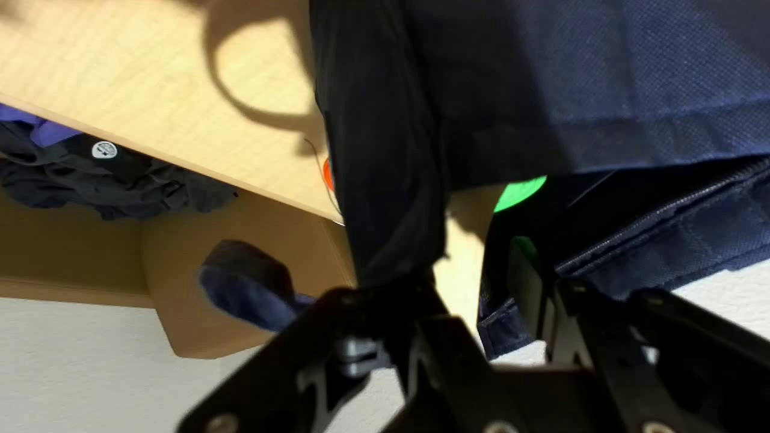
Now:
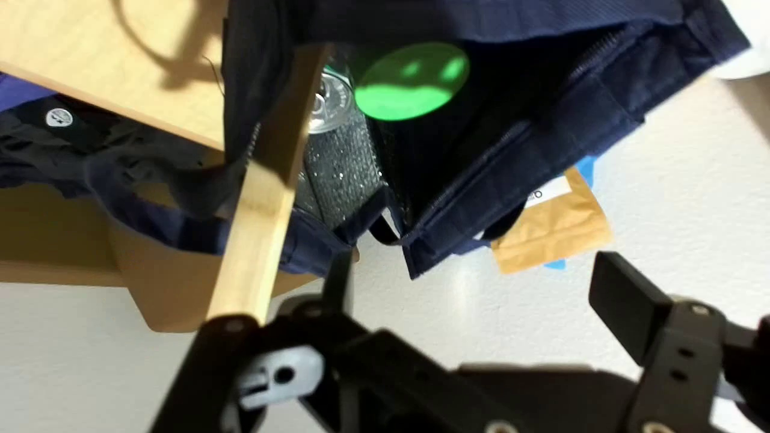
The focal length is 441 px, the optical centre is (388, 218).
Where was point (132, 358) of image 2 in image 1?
[154, 382]
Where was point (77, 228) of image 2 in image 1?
[111, 249]
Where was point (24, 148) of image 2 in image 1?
[69, 174]
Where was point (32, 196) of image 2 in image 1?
[72, 217]
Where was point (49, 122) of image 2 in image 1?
[95, 154]
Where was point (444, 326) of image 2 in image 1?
hidden
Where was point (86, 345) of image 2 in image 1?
[111, 366]
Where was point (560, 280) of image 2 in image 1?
hidden
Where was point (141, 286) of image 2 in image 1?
[169, 311]
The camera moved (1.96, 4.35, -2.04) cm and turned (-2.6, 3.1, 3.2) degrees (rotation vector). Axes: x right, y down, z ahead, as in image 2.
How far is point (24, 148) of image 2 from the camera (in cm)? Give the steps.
Match in image 1: (69, 174)
Lens distortion: small
With the camera's turn undone = (69, 174) rotated by (2.6, -3.1, -3.2) degrees = (27, 171)
Parallax in y = 171 − 148 = 23 px
Pixels from centre = 171 − 218 = -47 px
Depth = (focal length × move down − pixels from centre × move ahead) / parallax = (441 × 4.35 − (-47) × (-2.04)) / 23 = (1918.35 − 95.88) / 23 = 1822.47 / 23 = 79.2 cm
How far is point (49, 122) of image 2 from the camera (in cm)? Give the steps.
Match in image 1: (95, 154)
Lens distortion: small
With the camera's turn undone = (95, 154) rotated by (2.6, -3.1, -3.2) degrees = (53, 148)
Parallax in y = 148 − 122 = 26 px
Pixels from centre = 148 − 218 = -70 px
Depth = (focal length × move down − pixels from centre × move ahead) / parallax = (441 × 4.35 − (-70) × (-2.04)) / 26 = (1918.35 − 142.8) / 26 = 1775.55 / 26 = 68.3 cm
